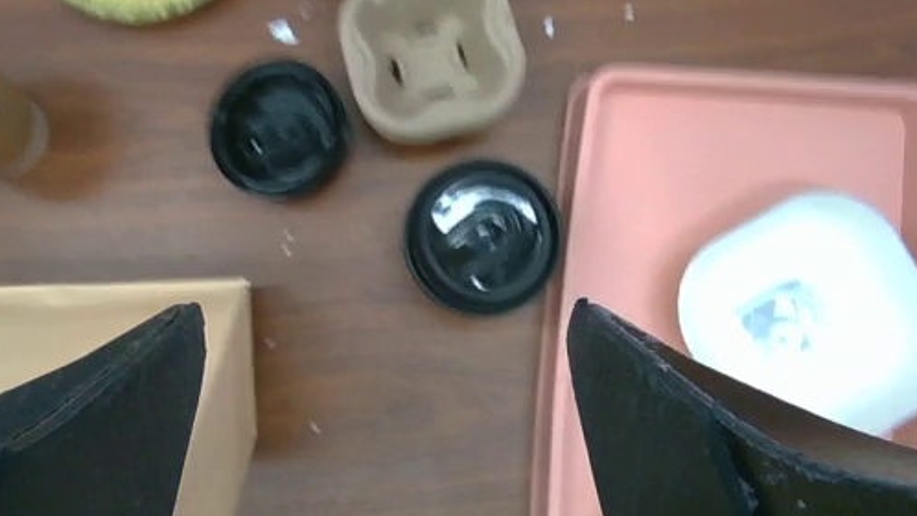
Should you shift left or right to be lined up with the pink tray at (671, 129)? Right
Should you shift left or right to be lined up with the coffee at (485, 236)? Right
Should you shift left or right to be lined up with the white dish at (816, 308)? Right
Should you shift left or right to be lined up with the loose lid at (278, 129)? Left
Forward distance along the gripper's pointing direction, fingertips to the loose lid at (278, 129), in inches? About 10.7 inches
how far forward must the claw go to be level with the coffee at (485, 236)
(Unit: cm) About 16.7 centimeters
